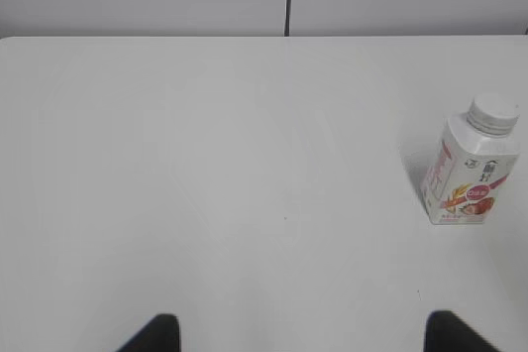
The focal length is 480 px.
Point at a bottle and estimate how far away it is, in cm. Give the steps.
Pixel: (470, 173)
Edge pixels: (449, 224), (499, 94)
Apparent size = √((499 - 449)² + (224 - 94)²) = 139 px
True size ≈ 11.4 cm
Depth = focal length × true size / apparent size = 480 × 11.4 / 139 = 39.4 cm
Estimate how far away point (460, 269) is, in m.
0.393
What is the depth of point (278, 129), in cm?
50.5
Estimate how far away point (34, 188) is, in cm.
42.7
